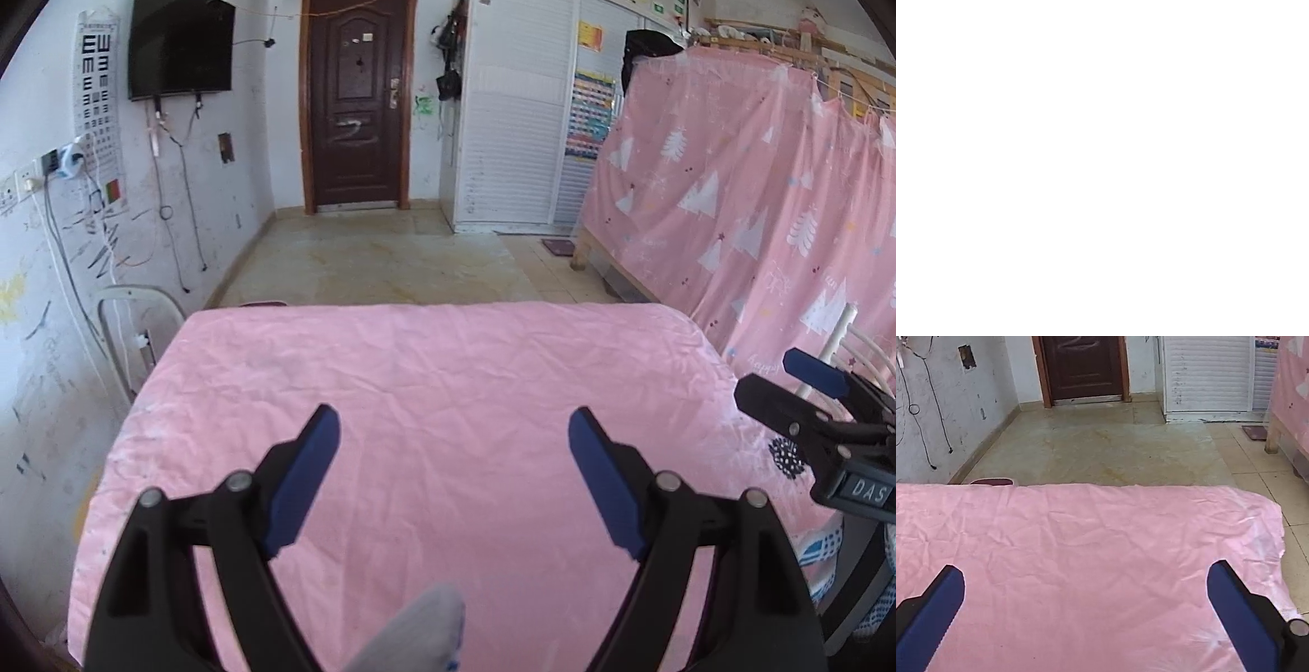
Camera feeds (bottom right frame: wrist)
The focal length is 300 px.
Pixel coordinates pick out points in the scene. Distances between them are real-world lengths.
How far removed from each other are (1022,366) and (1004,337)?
1.203ft

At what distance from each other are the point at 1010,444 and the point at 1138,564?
225.1 cm

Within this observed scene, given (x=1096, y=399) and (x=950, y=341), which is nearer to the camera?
(x=950, y=341)

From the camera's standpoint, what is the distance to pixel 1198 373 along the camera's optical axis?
209.5 centimetres

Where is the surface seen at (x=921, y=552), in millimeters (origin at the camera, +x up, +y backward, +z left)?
(-56, -277, 197)

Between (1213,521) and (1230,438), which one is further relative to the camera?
(1230,438)

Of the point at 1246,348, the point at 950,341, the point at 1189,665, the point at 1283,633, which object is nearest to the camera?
the point at 1283,633

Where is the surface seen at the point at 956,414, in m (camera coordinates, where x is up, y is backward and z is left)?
(0.610, -1.796, 1.009)

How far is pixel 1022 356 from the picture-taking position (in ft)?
8.553

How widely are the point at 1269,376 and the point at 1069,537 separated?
2527mm

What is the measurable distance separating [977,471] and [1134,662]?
2058 mm

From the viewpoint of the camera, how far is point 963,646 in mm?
189

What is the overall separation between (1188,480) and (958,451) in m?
1.528

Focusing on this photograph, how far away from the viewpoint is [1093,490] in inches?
13.53

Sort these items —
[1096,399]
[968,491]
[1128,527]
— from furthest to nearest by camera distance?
[1096,399]
[968,491]
[1128,527]

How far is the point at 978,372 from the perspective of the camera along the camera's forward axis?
2.057 m

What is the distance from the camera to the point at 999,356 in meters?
2.399

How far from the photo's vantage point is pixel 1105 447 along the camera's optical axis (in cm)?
211.0

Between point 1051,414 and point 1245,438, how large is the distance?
5.840 feet

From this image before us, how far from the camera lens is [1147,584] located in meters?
0.229

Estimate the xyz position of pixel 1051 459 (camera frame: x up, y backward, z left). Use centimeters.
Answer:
(31.1, -203.7, 35.7)

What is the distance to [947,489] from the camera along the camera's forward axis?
1.232ft

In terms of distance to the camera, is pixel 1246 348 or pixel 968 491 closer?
pixel 968 491
